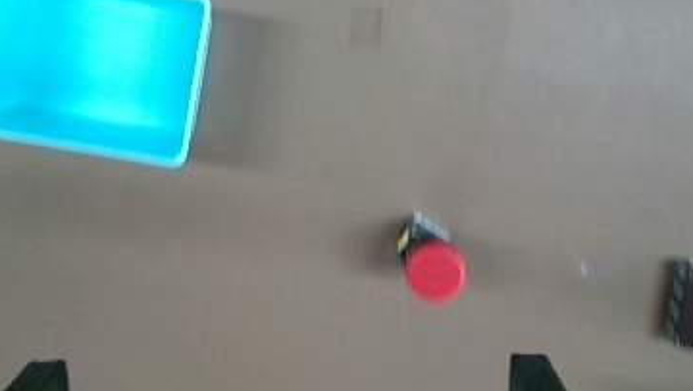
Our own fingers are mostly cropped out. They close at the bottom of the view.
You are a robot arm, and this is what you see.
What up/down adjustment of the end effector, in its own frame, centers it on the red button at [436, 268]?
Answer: 3.1 in down.
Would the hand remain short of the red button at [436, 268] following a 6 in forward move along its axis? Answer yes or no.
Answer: Yes.
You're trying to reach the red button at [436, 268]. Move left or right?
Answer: right
